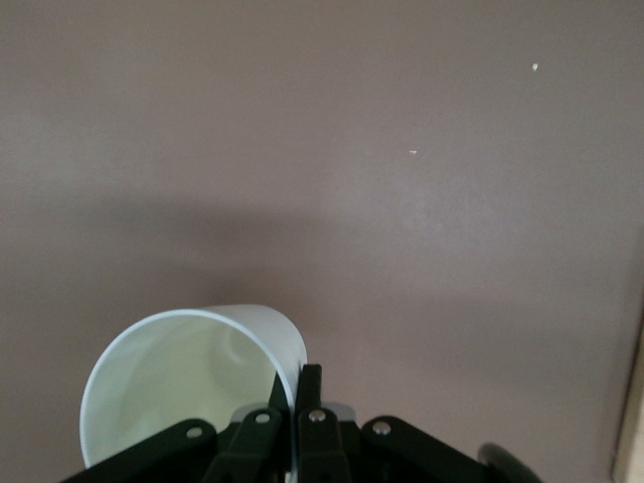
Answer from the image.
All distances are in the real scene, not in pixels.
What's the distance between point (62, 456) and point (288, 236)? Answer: 290 mm.
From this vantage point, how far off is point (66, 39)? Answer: 333 mm.
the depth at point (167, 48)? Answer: 332 mm.
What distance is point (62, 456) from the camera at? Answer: 354 mm.
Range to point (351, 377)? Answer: 346 mm.
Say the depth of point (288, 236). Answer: 340 mm.
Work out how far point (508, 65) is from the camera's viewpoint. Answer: 328 mm.
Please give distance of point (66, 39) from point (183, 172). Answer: 152 mm.
